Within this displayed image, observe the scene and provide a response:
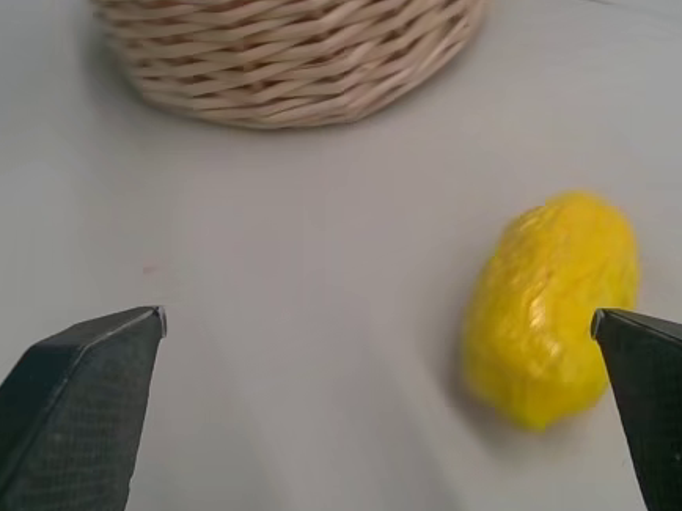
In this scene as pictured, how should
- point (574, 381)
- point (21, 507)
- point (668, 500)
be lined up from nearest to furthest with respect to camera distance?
point (21, 507)
point (668, 500)
point (574, 381)

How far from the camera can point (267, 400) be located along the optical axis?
20.6cm

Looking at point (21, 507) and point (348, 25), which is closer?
point (21, 507)

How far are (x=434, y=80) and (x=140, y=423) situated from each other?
24.7 cm

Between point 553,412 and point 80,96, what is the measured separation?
0.29 m

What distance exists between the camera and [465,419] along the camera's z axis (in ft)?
0.63

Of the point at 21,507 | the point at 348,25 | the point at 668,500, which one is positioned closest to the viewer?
the point at 21,507

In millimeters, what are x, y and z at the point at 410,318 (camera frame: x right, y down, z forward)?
(25, 22, 219)

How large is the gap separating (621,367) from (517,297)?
76 mm

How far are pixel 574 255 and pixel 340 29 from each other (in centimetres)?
13.3

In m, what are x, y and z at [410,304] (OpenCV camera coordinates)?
(0.025, 0.018, 0.223)

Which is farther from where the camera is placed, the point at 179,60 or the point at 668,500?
the point at 179,60

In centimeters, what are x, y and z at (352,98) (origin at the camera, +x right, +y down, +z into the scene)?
(0.5, -6.8, 27.1)

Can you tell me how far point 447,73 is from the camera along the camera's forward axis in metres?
0.30

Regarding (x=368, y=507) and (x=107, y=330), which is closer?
(x=107, y=330)

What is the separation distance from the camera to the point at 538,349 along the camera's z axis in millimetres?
162

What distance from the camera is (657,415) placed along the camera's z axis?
8.3cm

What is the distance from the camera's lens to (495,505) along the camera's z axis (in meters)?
0.17

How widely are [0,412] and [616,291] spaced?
6.32 inches

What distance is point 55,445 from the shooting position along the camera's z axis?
0.06 metres

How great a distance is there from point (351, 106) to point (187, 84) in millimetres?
71

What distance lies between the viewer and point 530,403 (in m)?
0.16

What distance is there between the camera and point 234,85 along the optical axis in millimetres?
263
